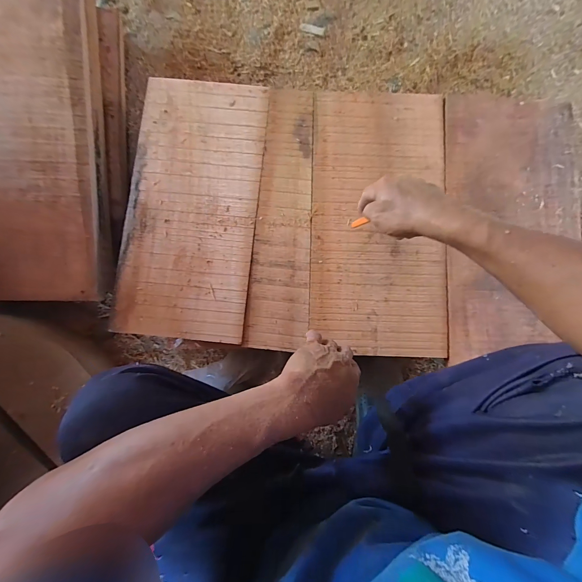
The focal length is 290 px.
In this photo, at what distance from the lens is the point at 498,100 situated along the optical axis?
0.567 m

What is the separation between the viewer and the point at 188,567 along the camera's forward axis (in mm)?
299

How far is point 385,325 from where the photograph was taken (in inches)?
21.04

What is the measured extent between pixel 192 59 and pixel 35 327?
708mm

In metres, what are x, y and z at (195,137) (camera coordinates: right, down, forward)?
(-0.190, -0.304, 0.572)

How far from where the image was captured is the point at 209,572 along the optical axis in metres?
0.308

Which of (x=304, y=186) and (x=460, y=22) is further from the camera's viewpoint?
(x=460, y=22)

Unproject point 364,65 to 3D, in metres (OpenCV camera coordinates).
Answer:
(0.190, -0.581, 0.741)

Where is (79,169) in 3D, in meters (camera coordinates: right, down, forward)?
(-0.414, -0.237, 0.564)

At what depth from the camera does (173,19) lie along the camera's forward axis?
0.725m

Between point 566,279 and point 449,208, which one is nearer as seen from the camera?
point 566,279

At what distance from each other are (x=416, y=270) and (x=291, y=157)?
32.6 centimetres

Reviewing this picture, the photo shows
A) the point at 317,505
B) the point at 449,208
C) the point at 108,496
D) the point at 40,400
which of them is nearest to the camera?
the point at 108,496

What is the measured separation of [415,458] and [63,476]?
1.126ft

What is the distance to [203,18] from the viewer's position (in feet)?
2.410

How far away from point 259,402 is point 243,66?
0.805 m

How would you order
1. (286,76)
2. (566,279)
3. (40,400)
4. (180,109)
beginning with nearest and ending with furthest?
(566,279) < (40,400) < (180,109) < (286,76)

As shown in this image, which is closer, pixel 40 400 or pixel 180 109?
pixel 40 400

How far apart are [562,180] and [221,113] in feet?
2.241

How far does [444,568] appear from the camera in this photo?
8.55 inches

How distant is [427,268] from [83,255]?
658 millimetres

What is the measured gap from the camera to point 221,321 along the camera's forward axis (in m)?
0.536

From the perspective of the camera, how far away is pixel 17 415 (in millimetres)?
508
